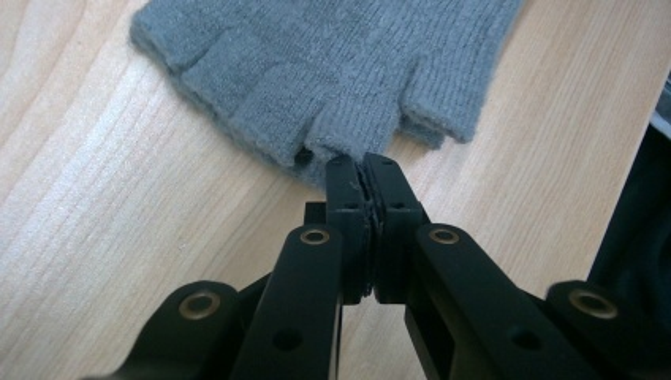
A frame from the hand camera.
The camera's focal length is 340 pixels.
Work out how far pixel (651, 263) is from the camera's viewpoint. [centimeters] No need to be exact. Estimated at 17 cm.
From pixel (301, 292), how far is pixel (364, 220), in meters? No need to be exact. Roughly 0.03 m.
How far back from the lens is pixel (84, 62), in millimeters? It's about 120 mm away.
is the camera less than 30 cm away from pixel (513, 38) Yes
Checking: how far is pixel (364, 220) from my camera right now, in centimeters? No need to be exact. Approximately 9 cm.
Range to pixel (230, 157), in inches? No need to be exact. About 5 in from the camera.
